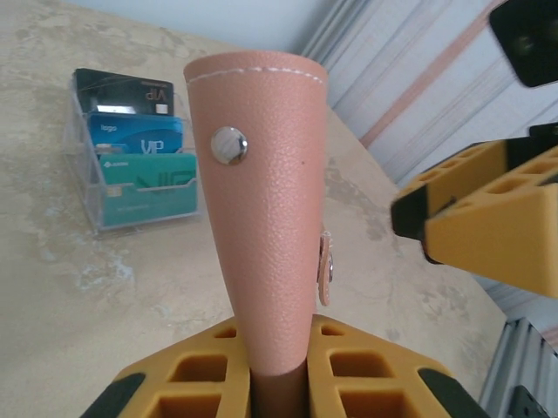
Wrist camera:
Swiping on a touchscreen showing this image from the dark VIP card near (103, 91) straight over to the leather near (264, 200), would the swipe go right or left? right
To close the gap between the leather and the dark VIP card near (103, 91) by moving only the leather, which way should the arm slide it in the image, left or right? left
If the gripper always grabs whichever remaining object is closest to the camera, would it grab the dark VIP card near (103, 91) later than the leather? yes
If the two were slid sideways, each keeping its distance from the camera, until they overlapped in the picture, which of the dark VIP card near (103, 91) or the leather would be on top? the leather
